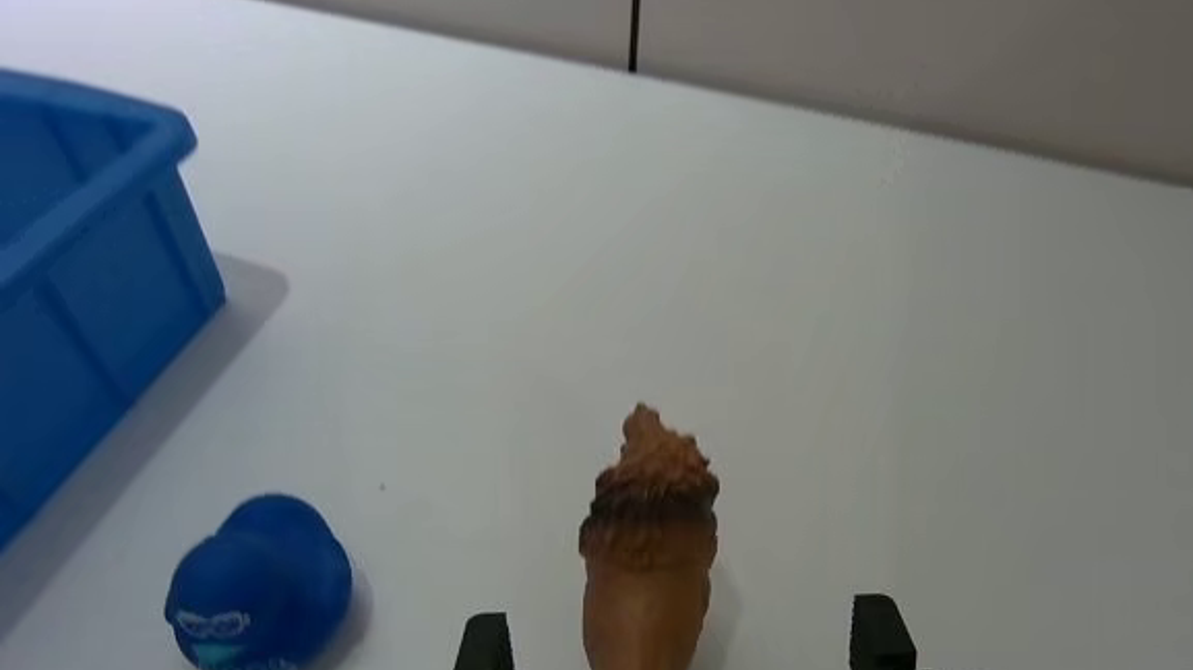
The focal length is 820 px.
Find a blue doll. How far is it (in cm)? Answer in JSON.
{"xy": [259, 590], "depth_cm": 19.3}
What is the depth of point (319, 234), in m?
0.34
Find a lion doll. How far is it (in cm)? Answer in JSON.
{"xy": [646, 594], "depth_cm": 18.2}
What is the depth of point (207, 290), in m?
0.29
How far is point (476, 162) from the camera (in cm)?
37.9
